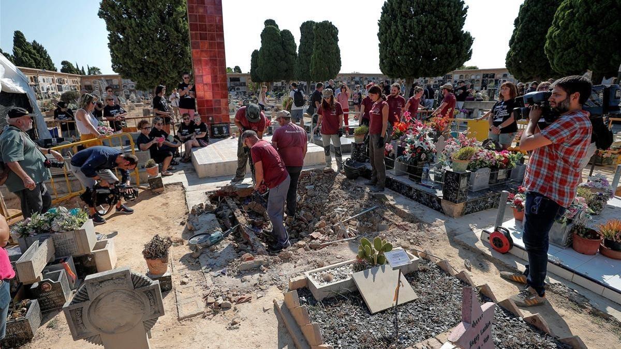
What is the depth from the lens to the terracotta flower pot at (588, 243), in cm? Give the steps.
Opposite edges: (572, 241), (600, 245)
Physical size across the line of sight ≈ 36.1 cm
Size in pixels = √((600 - 572)² + (245 - 241)²) = 28 px
Focal length ≈ 320 px
Distance from the camera = focal length × physical size / size in pixels = 320 × 36.1 / 28 = 412.6 cm
